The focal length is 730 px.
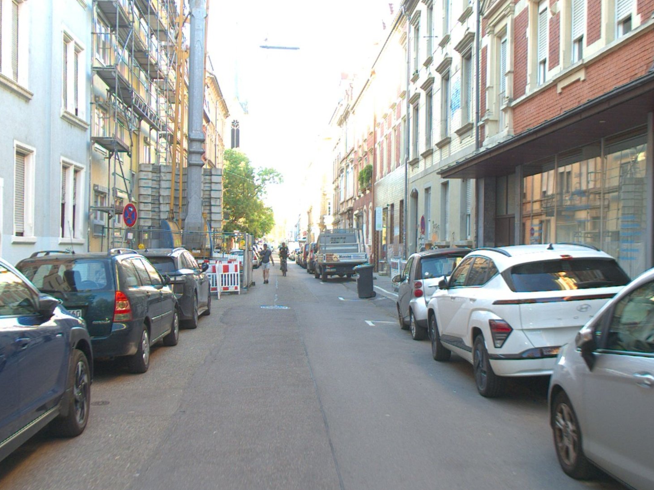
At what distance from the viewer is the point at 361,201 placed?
5312 centimetres

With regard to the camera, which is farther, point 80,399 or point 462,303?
point 462,303

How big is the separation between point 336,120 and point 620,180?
2506 inches

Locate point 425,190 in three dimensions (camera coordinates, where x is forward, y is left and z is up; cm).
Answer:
(2990, -405, 213)

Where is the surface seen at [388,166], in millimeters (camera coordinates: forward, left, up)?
(41752, -3546, 4307)

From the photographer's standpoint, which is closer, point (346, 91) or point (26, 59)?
point (26, 59)

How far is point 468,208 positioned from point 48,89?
13161 mm

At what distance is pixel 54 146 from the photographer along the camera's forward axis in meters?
18.9

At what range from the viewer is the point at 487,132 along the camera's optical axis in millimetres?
20746

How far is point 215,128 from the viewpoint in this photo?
66.8m

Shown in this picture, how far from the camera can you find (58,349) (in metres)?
5.39

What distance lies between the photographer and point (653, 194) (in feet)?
35.6

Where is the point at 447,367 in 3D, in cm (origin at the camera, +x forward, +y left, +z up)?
(979, -163, -157)

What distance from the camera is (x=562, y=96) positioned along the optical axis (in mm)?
15478

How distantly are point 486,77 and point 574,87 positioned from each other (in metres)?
6.77

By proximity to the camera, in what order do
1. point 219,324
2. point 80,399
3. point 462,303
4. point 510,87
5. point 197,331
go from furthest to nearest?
1. point 510,87
2. point 219,324
3. point 197,331
4. point 462,303
5. point 80,399

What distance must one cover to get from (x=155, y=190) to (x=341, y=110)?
44.6 meters

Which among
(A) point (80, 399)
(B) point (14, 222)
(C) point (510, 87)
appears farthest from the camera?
(C) point (510, 87)

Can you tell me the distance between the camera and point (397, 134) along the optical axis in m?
37.5

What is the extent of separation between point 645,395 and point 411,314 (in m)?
10.0

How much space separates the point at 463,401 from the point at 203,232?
19979mm

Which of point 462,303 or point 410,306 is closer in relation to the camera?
point 462,303

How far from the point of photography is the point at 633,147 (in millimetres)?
13392
